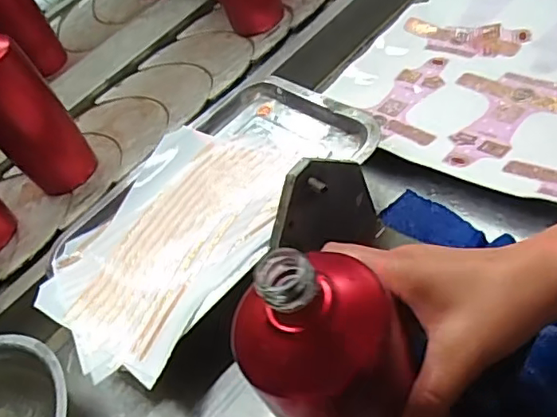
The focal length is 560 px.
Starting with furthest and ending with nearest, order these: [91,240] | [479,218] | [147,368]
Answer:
[91,240], [479,218], [147,368]

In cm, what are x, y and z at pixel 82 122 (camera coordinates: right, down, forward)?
(-26.2, -11.6, 76.0)

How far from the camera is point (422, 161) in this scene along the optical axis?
517mm

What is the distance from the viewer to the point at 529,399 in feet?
1.103

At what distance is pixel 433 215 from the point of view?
0.495m

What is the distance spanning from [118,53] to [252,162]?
39.0cm

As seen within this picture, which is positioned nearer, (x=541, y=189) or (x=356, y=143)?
(x=541, y=189)

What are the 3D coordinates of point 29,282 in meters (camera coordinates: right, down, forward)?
(-0.247, 0.074, 0.564)

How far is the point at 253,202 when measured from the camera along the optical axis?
0.517 meters

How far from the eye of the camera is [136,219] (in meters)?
0.552

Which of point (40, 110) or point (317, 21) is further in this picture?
point (317, 21)

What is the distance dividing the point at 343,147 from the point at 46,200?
37.3cm

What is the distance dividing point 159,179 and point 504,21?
1.360ft

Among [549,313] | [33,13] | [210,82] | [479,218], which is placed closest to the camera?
[549,313]

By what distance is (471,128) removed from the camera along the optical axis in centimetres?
53.7

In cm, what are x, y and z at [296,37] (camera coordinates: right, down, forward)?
(2.2, -22.0, 72.3)

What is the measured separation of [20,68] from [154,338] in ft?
1.114

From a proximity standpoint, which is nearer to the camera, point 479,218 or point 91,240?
point 479,218

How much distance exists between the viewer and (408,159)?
527 millimetres

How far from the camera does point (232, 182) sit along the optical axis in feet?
1.791

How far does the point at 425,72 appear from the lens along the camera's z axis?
24.28 inches

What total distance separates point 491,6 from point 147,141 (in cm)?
43.2

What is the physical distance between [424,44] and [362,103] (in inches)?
4.45
